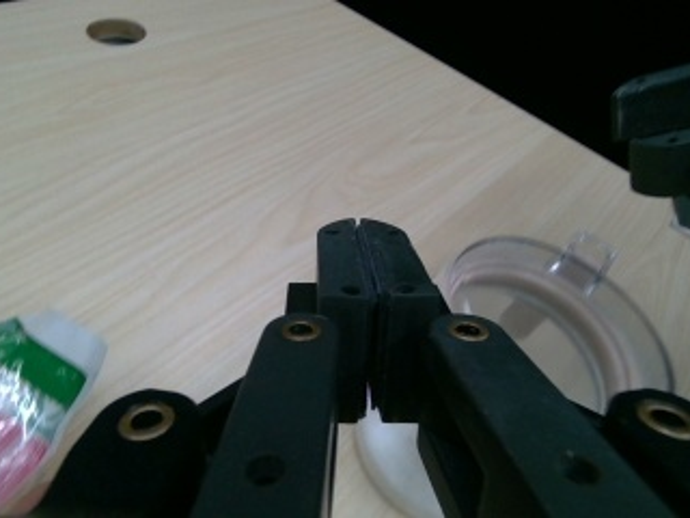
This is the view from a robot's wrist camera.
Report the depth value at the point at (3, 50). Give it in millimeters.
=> Maybe 354 mm.
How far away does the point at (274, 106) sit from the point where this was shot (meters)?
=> It's about 0.380 m away.
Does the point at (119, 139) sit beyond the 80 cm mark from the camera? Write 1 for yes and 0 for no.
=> 0
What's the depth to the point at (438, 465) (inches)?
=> Close to 2.8 in.
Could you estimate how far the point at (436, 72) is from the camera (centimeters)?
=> Close to 47.5 cm.
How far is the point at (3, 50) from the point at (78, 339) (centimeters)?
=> About 33.8 cm.
